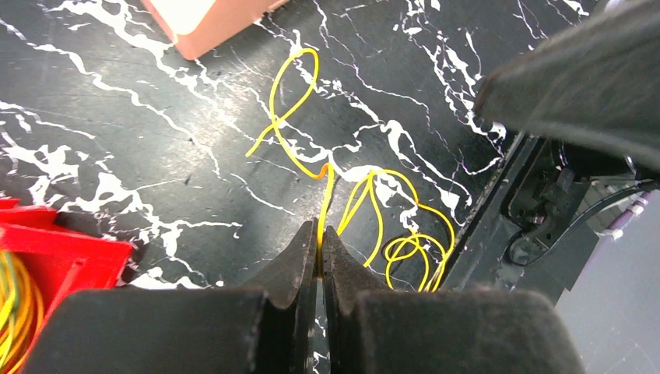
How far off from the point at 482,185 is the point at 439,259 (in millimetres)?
77

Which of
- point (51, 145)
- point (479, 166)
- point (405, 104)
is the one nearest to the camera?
point (51, 145)

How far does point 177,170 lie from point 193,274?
7.3cm

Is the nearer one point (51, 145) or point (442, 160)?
point (51, 145)

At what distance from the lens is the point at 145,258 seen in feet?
0.736

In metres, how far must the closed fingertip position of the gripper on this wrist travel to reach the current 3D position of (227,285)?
0.122

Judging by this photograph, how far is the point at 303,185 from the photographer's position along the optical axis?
0.253 meters

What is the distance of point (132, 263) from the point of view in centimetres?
22.2

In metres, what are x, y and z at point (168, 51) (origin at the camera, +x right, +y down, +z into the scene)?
(-0.106, -0.095, 0.227)

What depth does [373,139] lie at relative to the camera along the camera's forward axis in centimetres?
26.8

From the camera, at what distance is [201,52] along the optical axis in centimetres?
23.0

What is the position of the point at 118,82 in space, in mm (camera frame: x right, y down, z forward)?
(-135, -70, 219)

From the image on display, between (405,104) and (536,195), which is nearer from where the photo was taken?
(405,104)

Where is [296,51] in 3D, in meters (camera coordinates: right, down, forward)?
(-0.021, -0.104, 0.251)

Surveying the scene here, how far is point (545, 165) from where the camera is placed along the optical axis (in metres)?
0.309

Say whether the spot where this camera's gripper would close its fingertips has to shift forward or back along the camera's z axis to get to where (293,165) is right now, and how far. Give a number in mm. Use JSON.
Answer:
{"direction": "forward", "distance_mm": 102}

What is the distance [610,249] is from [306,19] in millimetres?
371

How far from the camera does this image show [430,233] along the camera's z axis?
0.929ft

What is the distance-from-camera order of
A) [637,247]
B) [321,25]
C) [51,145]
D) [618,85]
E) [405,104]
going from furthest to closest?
1. [637,247]
2. [405,104]
3. [321,25]
4. [51,145]
5. [618,85]

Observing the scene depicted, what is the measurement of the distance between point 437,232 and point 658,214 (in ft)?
0.896

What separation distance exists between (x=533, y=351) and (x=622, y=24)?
64 millimetres

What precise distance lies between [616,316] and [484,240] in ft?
0.606

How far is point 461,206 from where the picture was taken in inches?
11.48

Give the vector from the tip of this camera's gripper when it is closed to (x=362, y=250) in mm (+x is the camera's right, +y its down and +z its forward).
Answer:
(33, 30, 117)

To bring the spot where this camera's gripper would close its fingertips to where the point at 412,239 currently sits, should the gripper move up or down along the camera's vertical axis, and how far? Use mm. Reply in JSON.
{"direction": "down", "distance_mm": 23}

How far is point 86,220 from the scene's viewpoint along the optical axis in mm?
215

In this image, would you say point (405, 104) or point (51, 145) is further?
point (405, 104)
